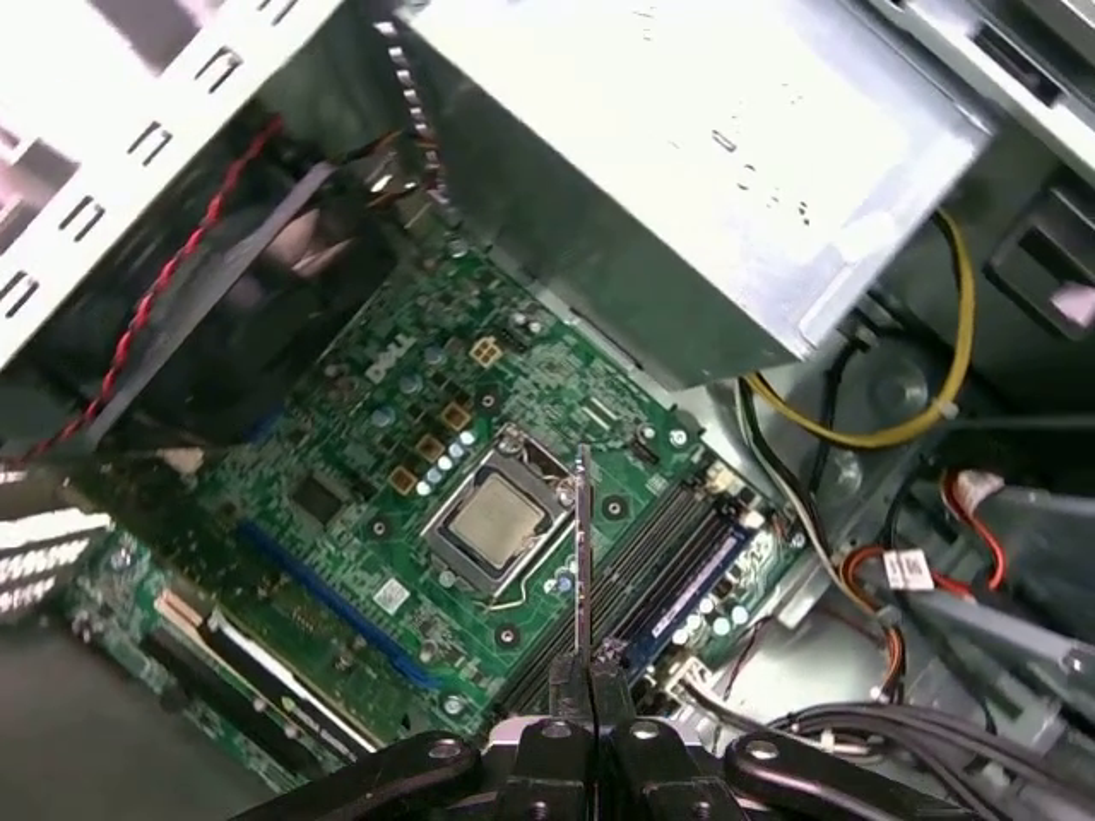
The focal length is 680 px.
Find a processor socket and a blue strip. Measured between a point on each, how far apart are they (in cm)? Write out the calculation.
Processor socket: at (507, 512), depth ≈ 30.1 cm
Blue strip: at (248, 531), depth ≈ 29.6 cm
Offset in the image plane ≈ 11.3 cm
Depth offset = 30.1 − 29.6 = 0.5 cm
Total distance = √(offset in the image plane² + depth offset²) = √(11.3² + 0.5²) = 11.3 cm
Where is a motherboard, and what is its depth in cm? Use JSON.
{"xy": [366, 563], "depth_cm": 30.4}
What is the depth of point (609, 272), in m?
0.23
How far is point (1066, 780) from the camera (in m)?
0.22
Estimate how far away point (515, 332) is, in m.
0.31
